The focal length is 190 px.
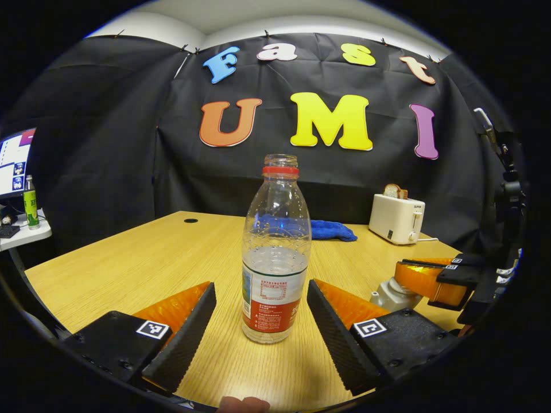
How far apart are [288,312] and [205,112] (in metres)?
0.878

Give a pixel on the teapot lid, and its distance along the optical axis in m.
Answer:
[396,293], 0.131 m

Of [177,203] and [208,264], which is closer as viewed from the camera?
[208,264]

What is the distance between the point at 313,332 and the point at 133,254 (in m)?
0.397

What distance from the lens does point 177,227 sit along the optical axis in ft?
1.740

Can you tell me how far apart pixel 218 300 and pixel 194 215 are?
54.6cm

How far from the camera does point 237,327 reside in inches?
6.79

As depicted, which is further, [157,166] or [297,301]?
[157,166]

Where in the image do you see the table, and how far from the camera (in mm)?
(139, 258), 292 mm

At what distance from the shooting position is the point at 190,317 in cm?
8.1

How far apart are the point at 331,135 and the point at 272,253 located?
63.8cm

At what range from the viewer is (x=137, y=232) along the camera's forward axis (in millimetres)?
439

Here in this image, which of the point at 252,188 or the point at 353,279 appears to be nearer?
the point at 353,279

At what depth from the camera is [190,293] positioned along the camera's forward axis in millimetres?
110

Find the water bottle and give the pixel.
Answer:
[275,252]

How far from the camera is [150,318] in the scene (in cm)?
6.8

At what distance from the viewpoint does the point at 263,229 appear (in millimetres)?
134

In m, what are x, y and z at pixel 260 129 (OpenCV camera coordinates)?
(-0.054, -0.344, 0.658)

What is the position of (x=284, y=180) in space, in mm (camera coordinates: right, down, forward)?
(7, -23, 140)

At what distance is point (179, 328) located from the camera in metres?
0.067
